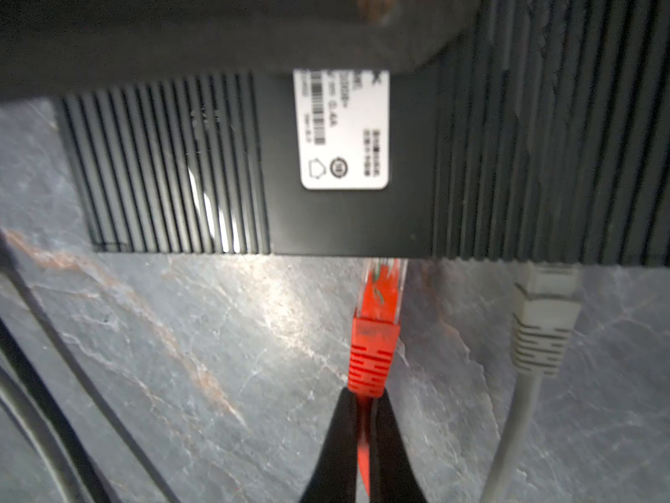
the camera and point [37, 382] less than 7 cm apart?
no
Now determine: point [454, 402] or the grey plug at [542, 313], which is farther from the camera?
That's point [454, 402].
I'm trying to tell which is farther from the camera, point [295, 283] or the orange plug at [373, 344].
Point [295, 283] is deeper.
